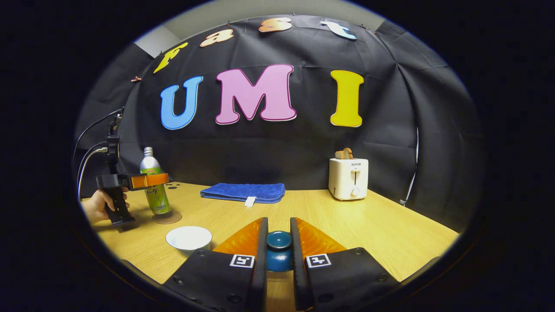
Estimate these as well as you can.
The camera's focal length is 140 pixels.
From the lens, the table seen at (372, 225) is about 0.246 m away.
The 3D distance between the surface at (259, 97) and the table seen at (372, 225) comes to 0.695 m.
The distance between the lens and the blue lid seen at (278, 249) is 0.092 m.
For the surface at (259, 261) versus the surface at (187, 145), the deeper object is the surface at (187, 145).
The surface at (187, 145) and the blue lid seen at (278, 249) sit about 0.800 m from each other.
